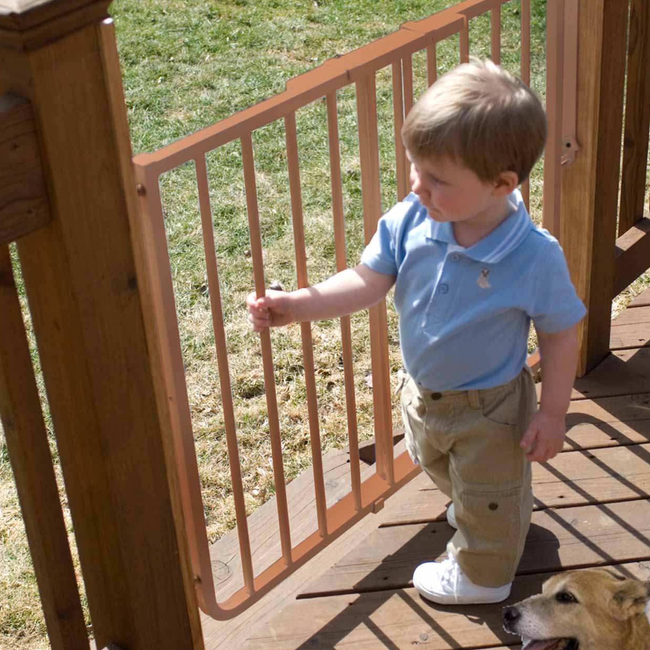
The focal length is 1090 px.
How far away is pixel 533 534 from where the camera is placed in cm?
288

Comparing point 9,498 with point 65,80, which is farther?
point 9,498

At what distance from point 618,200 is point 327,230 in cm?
192

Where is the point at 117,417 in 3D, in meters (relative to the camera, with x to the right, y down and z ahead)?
(-0.36, 0.16, 1.90)

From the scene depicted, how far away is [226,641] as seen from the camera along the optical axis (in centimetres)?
271

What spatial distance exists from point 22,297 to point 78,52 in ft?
11.2

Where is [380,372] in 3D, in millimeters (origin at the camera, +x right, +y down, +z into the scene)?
(141, 119, 2763)

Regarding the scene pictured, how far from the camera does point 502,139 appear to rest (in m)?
1.99

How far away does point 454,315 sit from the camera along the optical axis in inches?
88.8

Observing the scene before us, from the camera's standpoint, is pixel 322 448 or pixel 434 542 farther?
pixel 322 448

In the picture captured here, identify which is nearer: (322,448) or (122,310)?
(122,310)

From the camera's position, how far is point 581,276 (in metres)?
3.32

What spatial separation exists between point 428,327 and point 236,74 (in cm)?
500

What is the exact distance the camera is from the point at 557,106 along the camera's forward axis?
3046 mm

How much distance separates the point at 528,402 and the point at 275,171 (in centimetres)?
343

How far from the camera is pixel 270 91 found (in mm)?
6677

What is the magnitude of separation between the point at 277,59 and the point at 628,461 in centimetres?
471

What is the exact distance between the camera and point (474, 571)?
2.64 meters

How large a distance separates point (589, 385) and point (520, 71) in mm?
1108

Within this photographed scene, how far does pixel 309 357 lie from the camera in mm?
2544

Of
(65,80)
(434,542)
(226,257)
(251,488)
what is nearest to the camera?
(65,80)

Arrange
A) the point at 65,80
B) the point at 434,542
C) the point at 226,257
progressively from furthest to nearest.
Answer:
the point at 226,257 → the point at 434,542 → the point at 65,80

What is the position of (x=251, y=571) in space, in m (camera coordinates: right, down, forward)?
(-0.17, 0.57, 2.55)
